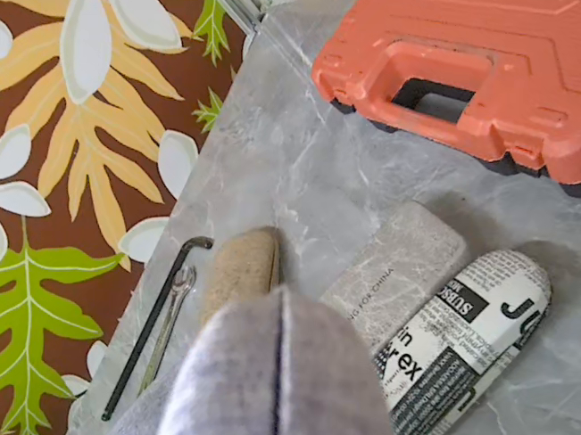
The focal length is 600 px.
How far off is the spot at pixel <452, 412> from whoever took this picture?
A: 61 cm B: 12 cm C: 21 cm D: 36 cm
D

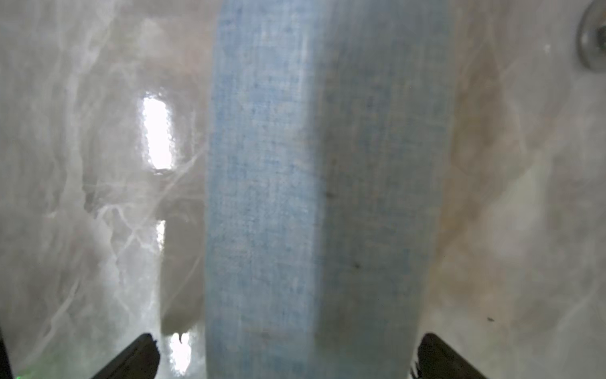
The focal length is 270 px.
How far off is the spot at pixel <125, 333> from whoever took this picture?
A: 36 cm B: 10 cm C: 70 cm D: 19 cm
B

